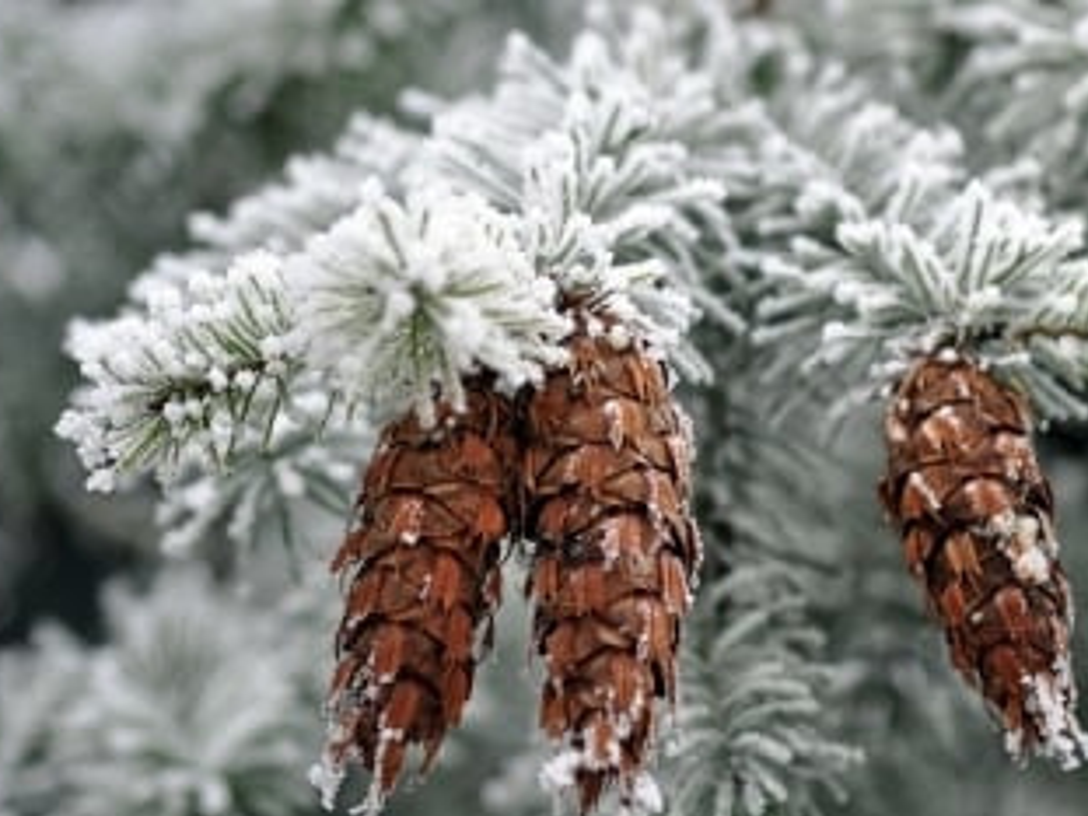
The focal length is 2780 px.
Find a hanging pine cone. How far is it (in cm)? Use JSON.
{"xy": [606, 555], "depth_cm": 42.0}
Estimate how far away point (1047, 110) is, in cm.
55.7
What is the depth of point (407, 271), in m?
0.404
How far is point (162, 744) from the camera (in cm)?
60.8
